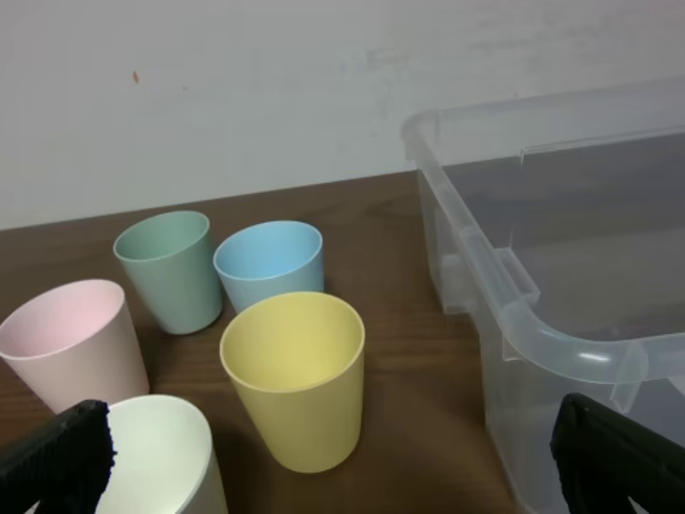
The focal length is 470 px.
From where this photo was taken, how far away is the spot at pixel column 465, row 359?

12.8 in

Looking at this photo, would you say the spot at pixel column 323, row 439 is nearer to the camera than the spot at pixel column 374, row 286? Reply YES or NO.

YES

Please report the distance between the lens and the spot at pixel column 100, row 353.

10.7 in

Depth to the spot at pixel column 64, row 204, please.

23.5 in

